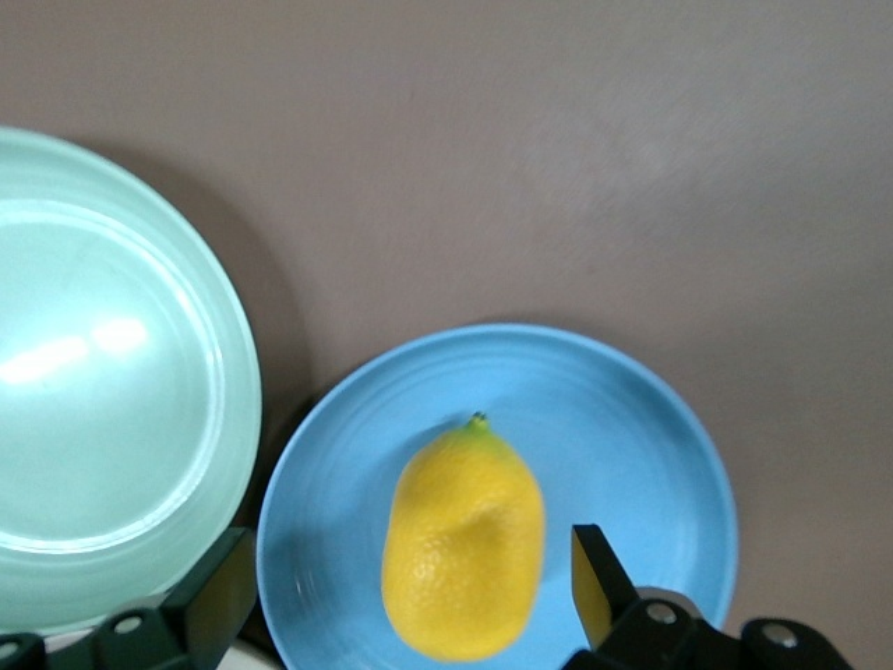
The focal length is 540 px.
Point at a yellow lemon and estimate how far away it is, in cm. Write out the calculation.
Position in the image: (463, 538)
Edges: (389, 531), (543, 544)
Span in the image = sqrt((543 - 389)^2 + (544 - 531)^2) = 155 px
Real span ≈ 5.6 cm
Depth = focal length * real span / span in the image = 540 * 5.6 / 155 = 19.5 cm
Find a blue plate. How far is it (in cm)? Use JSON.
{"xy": [656, 461], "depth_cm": 22.6}
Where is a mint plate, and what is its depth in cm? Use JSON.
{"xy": [98, 377], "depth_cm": 21.6}
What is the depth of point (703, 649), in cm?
9.9
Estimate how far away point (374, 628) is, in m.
0.23
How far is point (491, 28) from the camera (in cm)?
21.7
